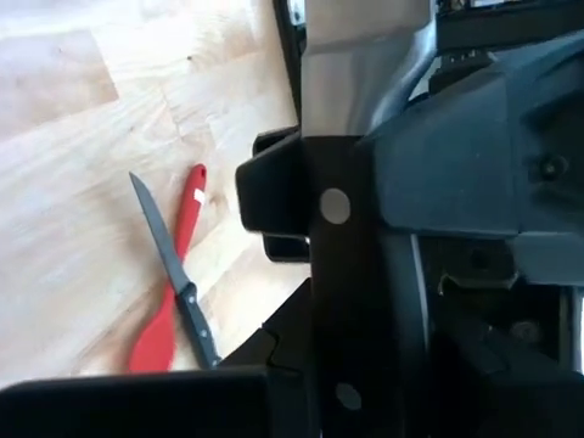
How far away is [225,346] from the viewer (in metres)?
0.42

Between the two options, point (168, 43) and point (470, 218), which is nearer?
point (470, 218)

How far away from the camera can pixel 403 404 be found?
0.07 meters

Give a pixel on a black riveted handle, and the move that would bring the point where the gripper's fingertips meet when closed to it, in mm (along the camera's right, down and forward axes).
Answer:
[333, 254], offset (-12, -14, -37)

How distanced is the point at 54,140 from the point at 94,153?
28 millimetres

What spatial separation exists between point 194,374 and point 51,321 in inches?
10.46

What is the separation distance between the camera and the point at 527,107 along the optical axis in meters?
0.07

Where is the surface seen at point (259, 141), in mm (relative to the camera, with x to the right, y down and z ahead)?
(-13, -32, 165)

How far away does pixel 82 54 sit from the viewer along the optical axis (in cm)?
27.4

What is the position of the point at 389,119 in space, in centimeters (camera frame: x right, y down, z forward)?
(1.7, -1.7, 6.8)

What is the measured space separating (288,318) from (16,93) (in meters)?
0.24

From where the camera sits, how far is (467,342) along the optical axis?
6.5 centimetres

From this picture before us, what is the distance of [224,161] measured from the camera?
0.41m

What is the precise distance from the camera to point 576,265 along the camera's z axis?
8.2 cm

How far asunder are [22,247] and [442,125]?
25.5cm

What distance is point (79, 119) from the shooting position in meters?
0.27

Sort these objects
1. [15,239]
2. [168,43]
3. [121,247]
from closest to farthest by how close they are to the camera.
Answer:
[15,239] → [121,247] → [168,43]

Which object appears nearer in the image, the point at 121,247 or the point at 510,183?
the point at 510,183
